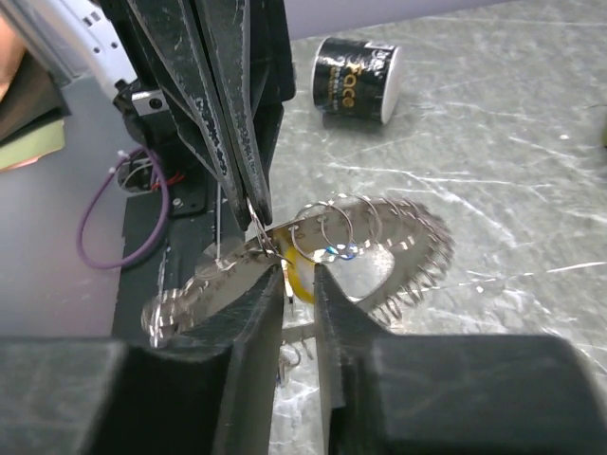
I'm wondering whether the black can near <357, 68> is less wide than 0.3 metres. -> Yes
